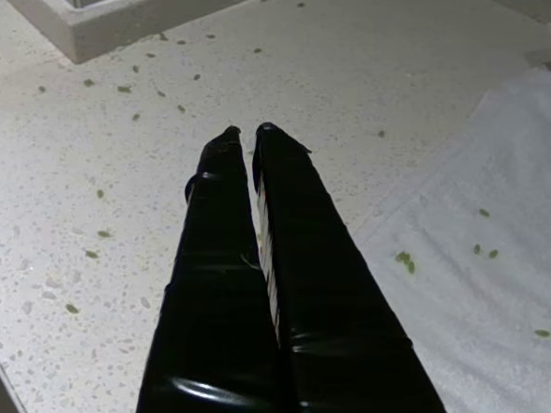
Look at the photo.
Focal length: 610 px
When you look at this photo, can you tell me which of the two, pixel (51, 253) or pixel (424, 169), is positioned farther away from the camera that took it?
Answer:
pixel (424, 169)
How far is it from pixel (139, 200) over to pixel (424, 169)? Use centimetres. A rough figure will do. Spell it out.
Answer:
twenty-one centimetres
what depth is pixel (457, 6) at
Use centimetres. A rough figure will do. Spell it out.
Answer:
sixty-four centimetres
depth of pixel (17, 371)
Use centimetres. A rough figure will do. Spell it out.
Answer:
thirty-three centimetres
